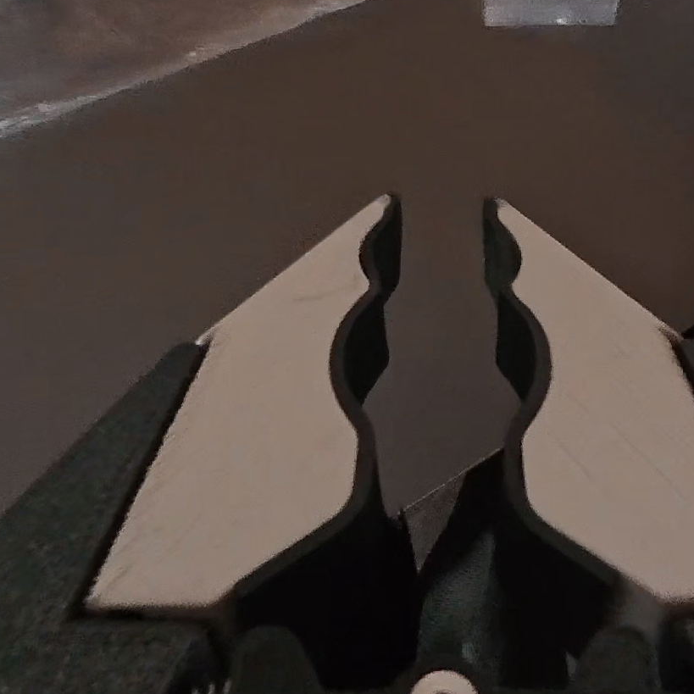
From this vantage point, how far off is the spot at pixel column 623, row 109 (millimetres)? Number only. 192
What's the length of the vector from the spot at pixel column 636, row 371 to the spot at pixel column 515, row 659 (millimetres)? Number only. 111
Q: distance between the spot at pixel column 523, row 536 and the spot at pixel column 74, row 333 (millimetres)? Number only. 128
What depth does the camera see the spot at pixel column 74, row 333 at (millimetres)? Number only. 170
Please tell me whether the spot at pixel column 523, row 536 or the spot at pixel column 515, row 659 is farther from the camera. spot at pixel column 515, row 659
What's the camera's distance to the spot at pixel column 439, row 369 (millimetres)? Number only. 178
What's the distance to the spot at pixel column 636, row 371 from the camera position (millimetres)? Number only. 85
